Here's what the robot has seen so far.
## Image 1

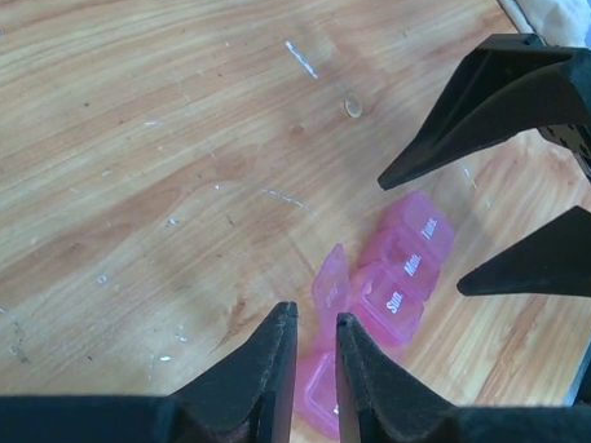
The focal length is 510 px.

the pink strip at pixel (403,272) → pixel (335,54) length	0.145 m
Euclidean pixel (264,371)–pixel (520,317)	0.305 m
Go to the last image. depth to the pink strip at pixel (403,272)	0.260 m
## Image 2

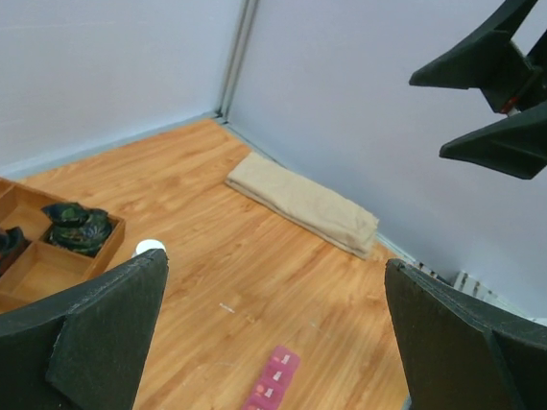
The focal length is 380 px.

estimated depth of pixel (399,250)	0.859 m
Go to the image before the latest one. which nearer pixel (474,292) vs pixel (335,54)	Pixel (474,292)
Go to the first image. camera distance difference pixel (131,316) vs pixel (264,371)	0.108 m
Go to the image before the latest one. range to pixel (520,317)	0.346 m
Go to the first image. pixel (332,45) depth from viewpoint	0.318 m
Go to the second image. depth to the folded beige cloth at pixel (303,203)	0.798 m
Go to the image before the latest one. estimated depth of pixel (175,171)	0.231 m
